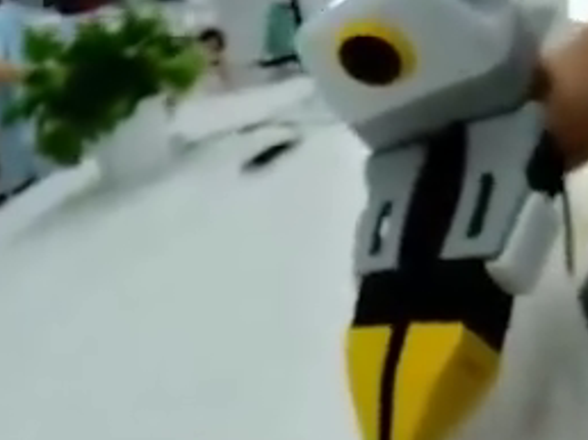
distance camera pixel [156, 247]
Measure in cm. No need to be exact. Approximately 47 cm.
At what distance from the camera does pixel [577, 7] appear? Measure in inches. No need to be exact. Around 161 in.
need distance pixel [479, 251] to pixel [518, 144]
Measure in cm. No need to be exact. 4 cm
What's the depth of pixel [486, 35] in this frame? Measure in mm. 141 mm.
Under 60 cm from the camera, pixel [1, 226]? No
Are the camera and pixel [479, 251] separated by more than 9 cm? Yes
